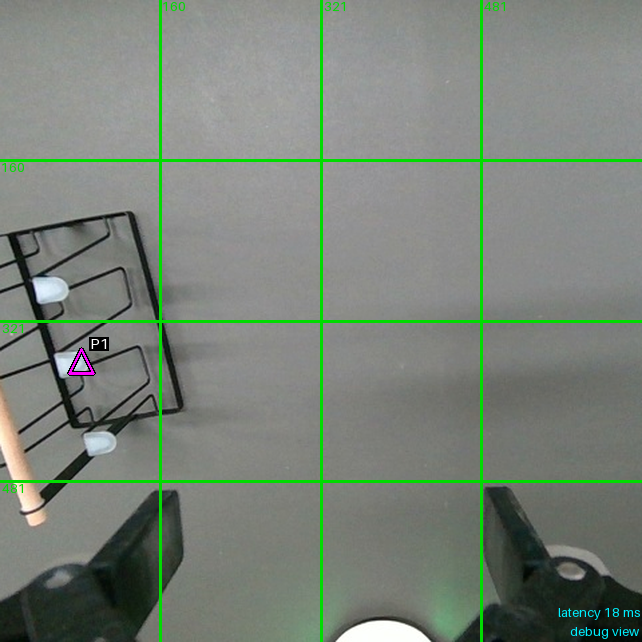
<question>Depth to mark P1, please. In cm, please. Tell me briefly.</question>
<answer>Estimated at 49.6 centimeters.</answer>
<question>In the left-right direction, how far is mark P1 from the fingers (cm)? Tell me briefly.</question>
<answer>Close to 26.4 centimeters to the left.</answer>
